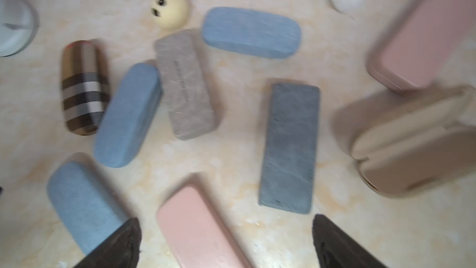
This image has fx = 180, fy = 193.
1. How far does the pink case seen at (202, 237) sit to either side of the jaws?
left: 29 millimetres
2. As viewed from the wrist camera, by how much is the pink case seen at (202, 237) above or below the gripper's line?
down: 134 millimetres
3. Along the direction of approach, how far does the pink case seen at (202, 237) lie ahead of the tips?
~88 millimetres
